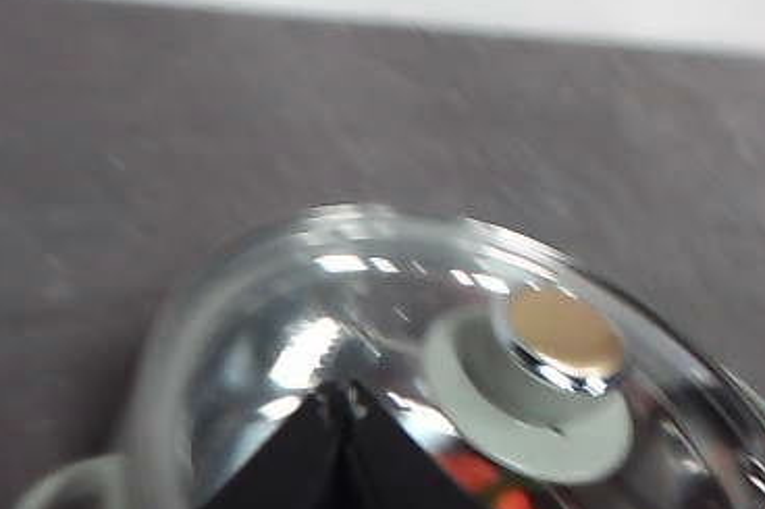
Operator: What's the left-right and up-down distance between where the gripper is pointing and the lid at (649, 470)? In mm, please. Answer in a sentence.
Robot: The gripper is lined up with the lid once it moves 121 mm to the right and 152 mm down.
Operator: How deep is the lid relative to the fingertips, in the gripper's pointing direction? In mm, please. Answer in a sentence.
Robot: For the fingertips to be even with the lid, the arm must advance 210 mm.
